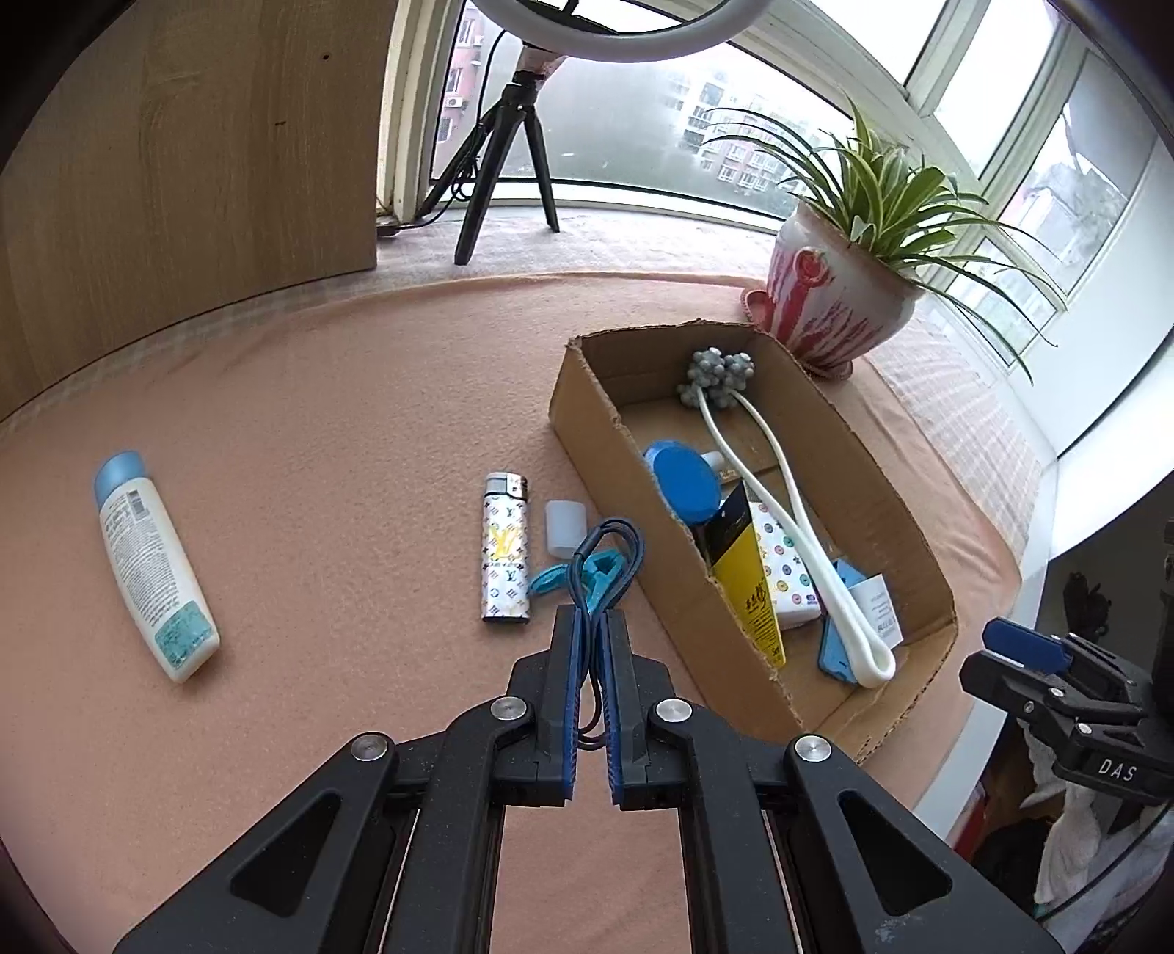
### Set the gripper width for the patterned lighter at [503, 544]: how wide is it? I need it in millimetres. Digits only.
22

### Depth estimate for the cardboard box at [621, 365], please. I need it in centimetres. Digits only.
27.5

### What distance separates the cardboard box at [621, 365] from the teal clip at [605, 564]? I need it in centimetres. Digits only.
12.5

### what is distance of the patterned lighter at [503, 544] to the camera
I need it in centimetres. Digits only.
22.0

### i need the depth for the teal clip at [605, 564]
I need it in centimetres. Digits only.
23.4

